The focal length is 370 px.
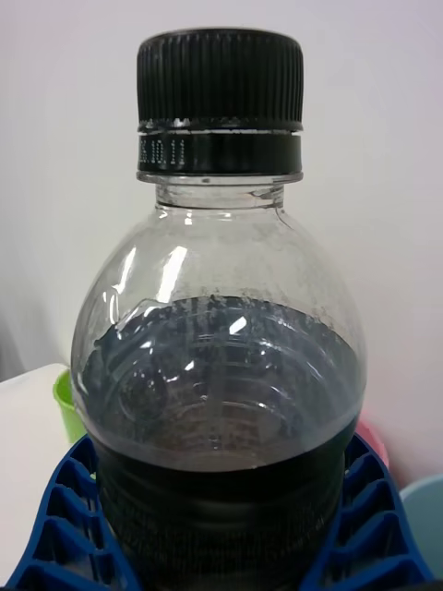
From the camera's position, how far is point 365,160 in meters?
0.287

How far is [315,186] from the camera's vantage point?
323mm

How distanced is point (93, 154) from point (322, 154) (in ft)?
1.333

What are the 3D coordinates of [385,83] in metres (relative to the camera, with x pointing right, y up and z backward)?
(0.124, 0.159, -0.265)

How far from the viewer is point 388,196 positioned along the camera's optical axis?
0.924 ft

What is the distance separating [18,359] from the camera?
1216 mm

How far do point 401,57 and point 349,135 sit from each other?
5.9cm

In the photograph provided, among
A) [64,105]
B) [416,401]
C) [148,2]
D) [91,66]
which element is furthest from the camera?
[64,105]

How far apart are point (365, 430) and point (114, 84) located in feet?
1.719

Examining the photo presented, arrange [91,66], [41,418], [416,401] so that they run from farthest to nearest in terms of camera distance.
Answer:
[41,418] > [91,66] > [416,401]

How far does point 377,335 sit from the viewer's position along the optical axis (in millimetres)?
317

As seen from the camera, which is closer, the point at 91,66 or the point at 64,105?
the point at 91,66

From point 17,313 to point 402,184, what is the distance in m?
1.109

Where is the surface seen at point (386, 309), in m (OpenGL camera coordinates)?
(0.142, -0.010, -0.306)

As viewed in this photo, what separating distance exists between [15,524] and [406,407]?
0.545m

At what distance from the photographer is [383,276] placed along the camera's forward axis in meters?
0.300

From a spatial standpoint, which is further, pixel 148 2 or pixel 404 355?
pixel 148 2

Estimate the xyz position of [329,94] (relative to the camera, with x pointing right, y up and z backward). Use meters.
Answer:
(0.092, 0.167, -0.294)

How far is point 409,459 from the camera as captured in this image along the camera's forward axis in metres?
0.329

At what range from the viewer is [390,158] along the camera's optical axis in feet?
0.898

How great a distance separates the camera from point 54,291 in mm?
844

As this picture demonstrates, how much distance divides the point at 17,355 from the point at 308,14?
1258 millimetres

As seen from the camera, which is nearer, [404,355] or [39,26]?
[404,355]
